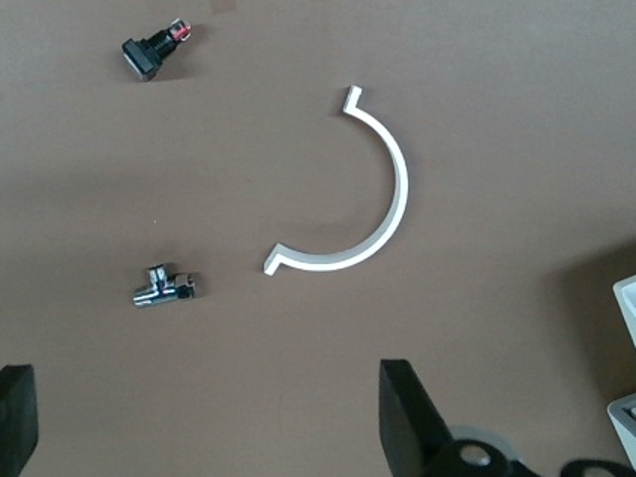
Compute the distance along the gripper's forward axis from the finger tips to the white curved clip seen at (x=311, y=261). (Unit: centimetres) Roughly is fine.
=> 38
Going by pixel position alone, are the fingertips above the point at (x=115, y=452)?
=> yes
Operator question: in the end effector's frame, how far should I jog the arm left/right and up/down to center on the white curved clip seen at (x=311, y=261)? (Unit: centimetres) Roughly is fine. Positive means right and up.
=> (+7, -7)
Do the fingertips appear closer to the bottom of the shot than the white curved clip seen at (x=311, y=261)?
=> yes
